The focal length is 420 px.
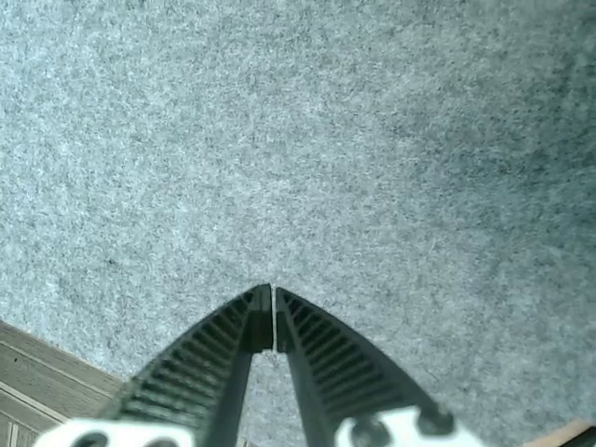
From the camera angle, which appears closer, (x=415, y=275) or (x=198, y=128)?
(x=415, y=275)

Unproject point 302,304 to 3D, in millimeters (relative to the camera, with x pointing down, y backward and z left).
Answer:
(24, -124, -2)

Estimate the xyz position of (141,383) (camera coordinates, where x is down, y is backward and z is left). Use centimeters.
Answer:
(3.5, -9.2, 3.4)

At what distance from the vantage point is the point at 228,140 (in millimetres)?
238

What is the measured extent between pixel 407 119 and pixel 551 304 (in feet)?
0.362

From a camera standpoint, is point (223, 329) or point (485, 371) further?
point (485, 371)

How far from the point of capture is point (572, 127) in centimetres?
18.5

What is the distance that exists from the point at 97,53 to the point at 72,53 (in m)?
0.019

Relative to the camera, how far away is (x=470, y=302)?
0.209 metres

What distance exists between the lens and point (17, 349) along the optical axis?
1.333 m

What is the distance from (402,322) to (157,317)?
15.3cm

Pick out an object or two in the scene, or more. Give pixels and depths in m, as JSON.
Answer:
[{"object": "wooden strip", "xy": [37, 382], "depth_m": 1.323}]

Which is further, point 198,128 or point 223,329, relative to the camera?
point 198,128

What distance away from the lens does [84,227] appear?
0.278m

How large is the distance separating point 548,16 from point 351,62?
87 millimetres

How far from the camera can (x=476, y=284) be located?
8.13 inches

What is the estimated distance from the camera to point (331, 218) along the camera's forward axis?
8.84 inches

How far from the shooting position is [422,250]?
0.212m
